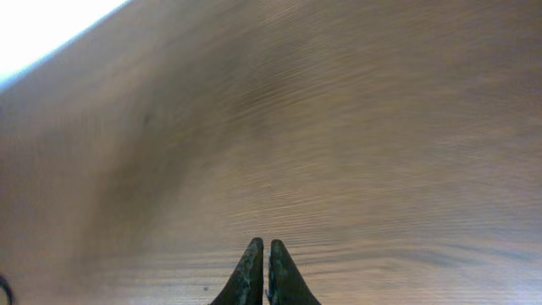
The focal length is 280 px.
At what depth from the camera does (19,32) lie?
44.5 cm

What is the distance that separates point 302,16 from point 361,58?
0.08 m

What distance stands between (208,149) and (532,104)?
11.82 inches

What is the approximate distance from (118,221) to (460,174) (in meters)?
0.42

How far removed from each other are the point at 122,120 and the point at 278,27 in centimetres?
26.8

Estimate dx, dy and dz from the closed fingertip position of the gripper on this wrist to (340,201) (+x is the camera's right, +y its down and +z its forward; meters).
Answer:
(0.067, 0.011, 0.164)

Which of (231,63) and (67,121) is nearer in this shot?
(231,63)

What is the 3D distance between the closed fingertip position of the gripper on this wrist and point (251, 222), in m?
0.21

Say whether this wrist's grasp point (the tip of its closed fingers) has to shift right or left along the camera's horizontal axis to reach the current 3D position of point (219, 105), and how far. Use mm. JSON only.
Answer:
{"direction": "left", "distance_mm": 59}

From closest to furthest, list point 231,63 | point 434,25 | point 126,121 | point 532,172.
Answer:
point 532,172 < point 434,25 < point 231,63 < point 126,121

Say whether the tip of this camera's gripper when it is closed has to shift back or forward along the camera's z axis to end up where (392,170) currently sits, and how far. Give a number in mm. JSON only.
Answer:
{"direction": "forward", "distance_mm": 147}

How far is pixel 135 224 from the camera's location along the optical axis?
1.236 ft

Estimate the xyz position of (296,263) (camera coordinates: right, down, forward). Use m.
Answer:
(0.028, 0.111, 0.271)

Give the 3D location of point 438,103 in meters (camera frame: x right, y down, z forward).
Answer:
(0.144, -0.041, 0.231)

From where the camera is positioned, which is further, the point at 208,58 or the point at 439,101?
the point at 208,58

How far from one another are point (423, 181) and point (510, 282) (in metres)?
0.09

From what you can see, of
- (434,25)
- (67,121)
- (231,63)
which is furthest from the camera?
(67,121)

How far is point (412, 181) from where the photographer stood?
23.4 cm

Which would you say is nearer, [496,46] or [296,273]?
[296,273]

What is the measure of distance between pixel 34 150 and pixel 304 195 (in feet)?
1.76

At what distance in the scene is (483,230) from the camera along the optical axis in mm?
209

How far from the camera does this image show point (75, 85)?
47.4 cm

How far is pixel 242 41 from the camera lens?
326mm

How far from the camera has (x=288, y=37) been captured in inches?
11.80

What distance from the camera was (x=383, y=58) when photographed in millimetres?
254

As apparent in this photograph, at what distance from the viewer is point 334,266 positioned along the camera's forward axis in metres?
0.26

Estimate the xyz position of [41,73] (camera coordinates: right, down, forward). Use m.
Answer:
(-0.444, -0.154, 0.531)
